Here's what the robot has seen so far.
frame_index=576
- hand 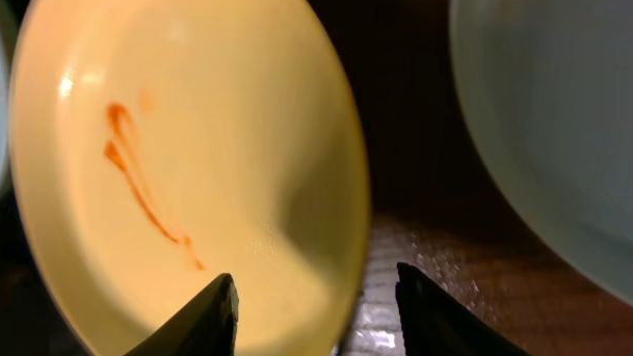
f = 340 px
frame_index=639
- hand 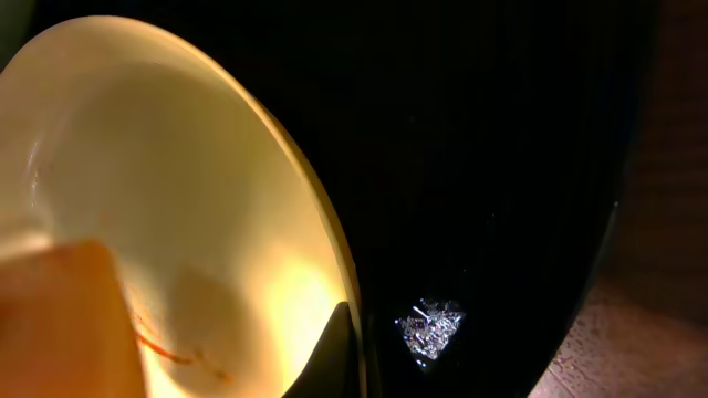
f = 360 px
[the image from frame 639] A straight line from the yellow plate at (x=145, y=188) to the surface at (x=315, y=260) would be 0.081 m long.
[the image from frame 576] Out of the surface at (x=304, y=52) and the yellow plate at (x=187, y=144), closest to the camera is the surface at (x=304, y=52).
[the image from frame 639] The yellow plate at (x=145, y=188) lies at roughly 0.143 m from the camera.
